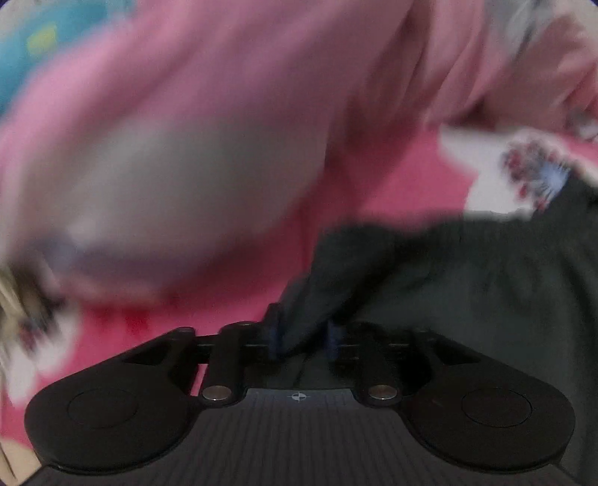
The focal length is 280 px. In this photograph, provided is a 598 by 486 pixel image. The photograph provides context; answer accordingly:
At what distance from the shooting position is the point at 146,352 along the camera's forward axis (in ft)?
0.25

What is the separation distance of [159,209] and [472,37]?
11.46 inches

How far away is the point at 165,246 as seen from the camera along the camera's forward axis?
127mm

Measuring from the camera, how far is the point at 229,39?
0.08 m

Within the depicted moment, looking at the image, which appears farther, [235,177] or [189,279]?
[189,279]

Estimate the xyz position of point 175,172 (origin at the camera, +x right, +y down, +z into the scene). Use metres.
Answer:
(-0.050, -0.029, 0.100)

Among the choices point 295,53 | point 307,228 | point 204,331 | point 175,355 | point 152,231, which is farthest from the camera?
point 307,228

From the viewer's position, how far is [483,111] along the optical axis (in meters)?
0.24

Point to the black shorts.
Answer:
[467, 280]

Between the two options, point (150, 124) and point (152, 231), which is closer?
point (150, 124)

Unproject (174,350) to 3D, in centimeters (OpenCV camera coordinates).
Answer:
(-4.0, 3.2, 7.7)

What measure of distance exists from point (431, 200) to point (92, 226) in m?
0.21

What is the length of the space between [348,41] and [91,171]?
13.9cm

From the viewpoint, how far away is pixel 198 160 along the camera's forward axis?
10.1cm

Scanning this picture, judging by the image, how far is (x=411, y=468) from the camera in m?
0.04

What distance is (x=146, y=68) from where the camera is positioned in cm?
7.4

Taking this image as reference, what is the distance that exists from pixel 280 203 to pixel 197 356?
4.26 inches

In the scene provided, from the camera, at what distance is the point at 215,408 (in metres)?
0.06
